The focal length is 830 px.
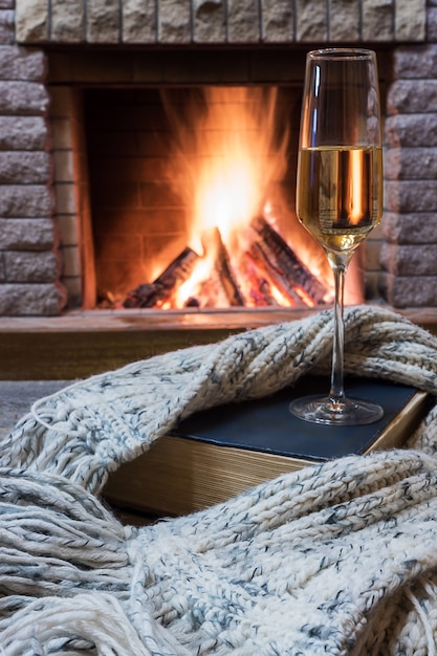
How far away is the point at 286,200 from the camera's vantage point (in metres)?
2.43

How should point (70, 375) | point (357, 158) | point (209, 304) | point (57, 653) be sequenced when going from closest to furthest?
point (57, 653), point (357, 158), point (70, 375), point (209, 304)

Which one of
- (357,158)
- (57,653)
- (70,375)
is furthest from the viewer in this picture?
(70,375)

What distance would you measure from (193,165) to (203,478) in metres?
1.82

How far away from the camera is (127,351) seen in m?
2.04

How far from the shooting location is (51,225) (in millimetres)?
2121

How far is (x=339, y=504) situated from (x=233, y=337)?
0.24m

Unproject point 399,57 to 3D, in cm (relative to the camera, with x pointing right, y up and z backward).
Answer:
(45, 68, -206)

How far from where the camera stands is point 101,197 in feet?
7.95

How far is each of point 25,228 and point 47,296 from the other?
0.18 metres

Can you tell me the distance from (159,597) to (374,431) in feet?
0.80

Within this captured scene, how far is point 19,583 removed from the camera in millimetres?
527

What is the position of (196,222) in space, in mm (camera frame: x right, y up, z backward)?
(-64, 308, -2416)

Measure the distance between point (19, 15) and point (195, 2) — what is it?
0.42m

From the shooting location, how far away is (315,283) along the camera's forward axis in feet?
7.59

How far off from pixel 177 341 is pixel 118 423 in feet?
4.51

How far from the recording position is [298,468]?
24.5 inches

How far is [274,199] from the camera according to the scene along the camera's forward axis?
7.95ft

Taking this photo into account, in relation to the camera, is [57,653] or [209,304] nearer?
[57,653]

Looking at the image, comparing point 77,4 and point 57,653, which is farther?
point 77,4

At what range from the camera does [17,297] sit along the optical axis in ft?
7.02

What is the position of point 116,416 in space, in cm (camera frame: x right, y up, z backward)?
(-9, -7, -69)

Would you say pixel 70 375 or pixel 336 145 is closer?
pixel 336 145
